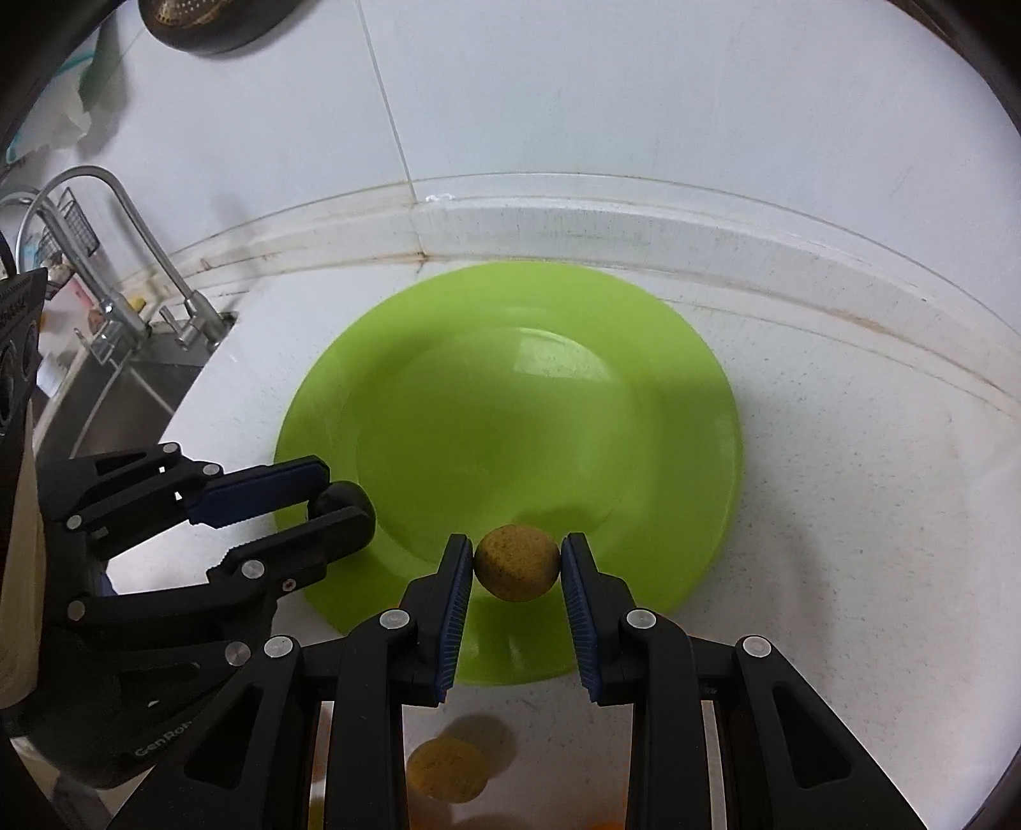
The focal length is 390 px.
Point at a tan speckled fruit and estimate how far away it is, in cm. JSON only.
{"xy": [517, 562], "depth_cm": 11.3}
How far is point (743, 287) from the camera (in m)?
0.22
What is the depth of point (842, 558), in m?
0.13
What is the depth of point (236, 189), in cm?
24.8
